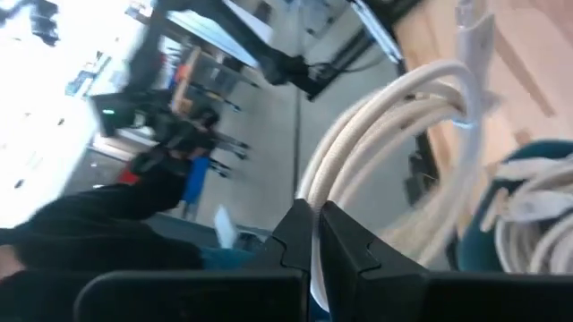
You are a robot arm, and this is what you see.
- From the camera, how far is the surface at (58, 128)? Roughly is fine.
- around 3.3 m
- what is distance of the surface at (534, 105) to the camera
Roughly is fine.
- around 0.3 m
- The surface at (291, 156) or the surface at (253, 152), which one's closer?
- the surface at (291, 156)
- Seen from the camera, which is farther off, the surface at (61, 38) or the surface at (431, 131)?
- the surface at (61, 38)
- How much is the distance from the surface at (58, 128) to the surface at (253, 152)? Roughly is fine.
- around 2.3 m
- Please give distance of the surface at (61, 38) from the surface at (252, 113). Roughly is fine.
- around 2.4 m
